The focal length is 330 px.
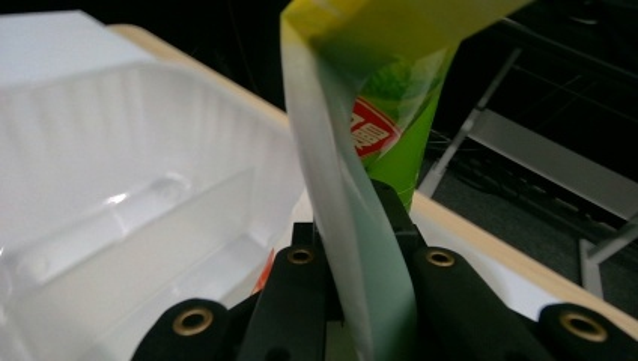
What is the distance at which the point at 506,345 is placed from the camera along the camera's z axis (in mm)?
49

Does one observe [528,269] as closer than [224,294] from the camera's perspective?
No

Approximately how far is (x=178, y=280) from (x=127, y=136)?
9.9cm

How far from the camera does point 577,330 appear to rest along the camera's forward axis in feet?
0.180

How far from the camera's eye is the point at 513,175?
5.771ft

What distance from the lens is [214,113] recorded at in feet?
0.698

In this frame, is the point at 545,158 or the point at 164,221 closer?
the point at 164,221

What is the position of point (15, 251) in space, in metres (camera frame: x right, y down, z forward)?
(-0.172, 0.041, 0.185)

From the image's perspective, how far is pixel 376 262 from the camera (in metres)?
0.068

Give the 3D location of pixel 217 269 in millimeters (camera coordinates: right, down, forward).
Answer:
(-65, 58, 211)

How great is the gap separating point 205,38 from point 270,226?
1197 mm

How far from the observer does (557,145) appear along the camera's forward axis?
1320mm

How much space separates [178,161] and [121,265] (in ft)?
0.379

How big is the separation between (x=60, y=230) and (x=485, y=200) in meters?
1.680

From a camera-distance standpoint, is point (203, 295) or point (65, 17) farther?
point (65, 17)

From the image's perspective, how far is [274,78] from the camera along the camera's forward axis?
1346 millimetres

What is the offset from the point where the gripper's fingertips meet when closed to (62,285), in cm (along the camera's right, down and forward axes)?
(-11.0, 3.5, 1.5)

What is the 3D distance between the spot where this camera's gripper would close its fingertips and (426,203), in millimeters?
259

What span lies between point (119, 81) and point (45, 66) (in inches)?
8.00

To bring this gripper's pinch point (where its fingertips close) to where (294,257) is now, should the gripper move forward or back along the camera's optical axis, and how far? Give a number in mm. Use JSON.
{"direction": "back", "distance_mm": 37}

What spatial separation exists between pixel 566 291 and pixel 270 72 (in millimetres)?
1249

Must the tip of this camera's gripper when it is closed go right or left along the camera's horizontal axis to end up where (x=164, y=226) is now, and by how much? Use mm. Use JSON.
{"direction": "left", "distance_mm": 85}

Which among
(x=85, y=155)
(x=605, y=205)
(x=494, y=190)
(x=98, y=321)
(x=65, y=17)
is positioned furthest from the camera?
(x=494, y=190)

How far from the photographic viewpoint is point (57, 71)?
1.042 feet

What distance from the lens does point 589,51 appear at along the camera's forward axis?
2.554 ft

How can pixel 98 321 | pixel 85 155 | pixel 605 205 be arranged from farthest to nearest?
pixel 605 205, pixel 85 155, pixel 98 321

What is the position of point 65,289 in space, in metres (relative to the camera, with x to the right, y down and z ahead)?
(-0.101, 0.044, 0.130)
